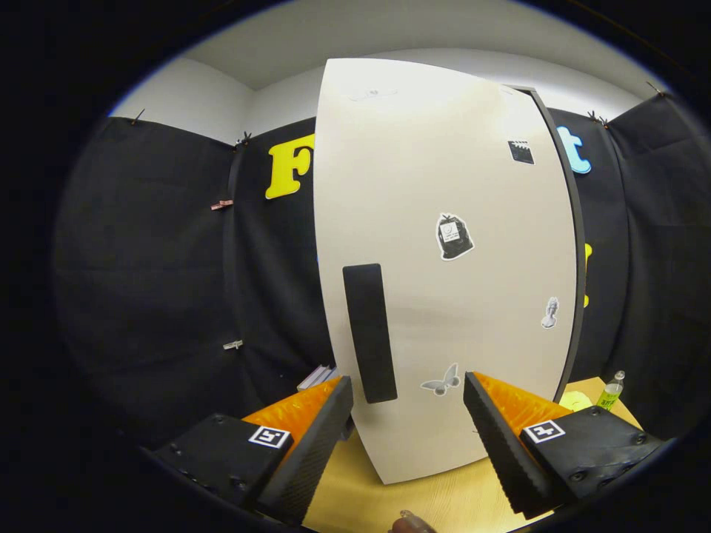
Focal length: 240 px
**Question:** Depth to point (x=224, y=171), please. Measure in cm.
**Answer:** 92.8 centimeters

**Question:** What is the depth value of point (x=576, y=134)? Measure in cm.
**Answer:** 53.3 centimeters

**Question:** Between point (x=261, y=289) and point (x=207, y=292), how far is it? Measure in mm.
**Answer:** 235 millimeters

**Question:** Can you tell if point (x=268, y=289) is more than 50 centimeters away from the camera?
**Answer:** Yes

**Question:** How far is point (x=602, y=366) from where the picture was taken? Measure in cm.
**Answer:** 54.6 centimeters

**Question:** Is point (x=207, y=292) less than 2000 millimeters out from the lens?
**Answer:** Yes

